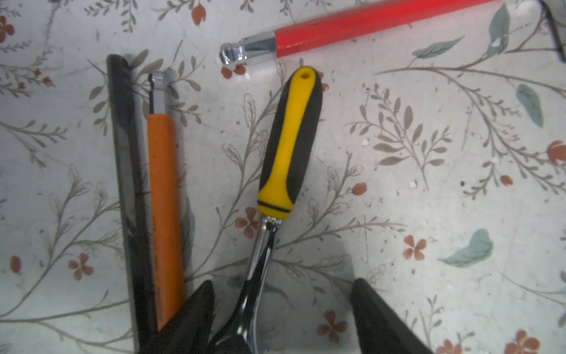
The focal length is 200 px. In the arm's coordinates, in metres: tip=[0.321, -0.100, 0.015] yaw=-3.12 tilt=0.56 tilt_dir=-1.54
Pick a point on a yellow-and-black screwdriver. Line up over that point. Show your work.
Yellow-and-black screwdriver: at (295, 122)
Where the gripper would land: (281, 288)
Offset right in the picture ~ 0.007 m
Offset up in the picture ~ 0.072 m
Picture right, in the arm's axes = (cos(yaw), sin(yaw)) = (cos(-3.12), sin(-3.12)) = (-1.000, -0.022)
Picture up, in the arm's axes = (-sin(yaw), cos(yaw)) = (0.022, -1.000)
Move = offset right * picture right + offset up * picture up = 0.007 * (-1.000, -0.022) + 0.072 * (0.022, -1.000) = (-0.005, -0.072) m
Target = tip + move = (0.321, -0.100) + (-0.005, -0.072) = (0.316, -0.172) m
Length of the move = sqrt((-0.005)**2 + (-0.072)**2) = 0.072 m
Lined up before the move (within 0.02 m)? 0.072 >= 0.02, so no
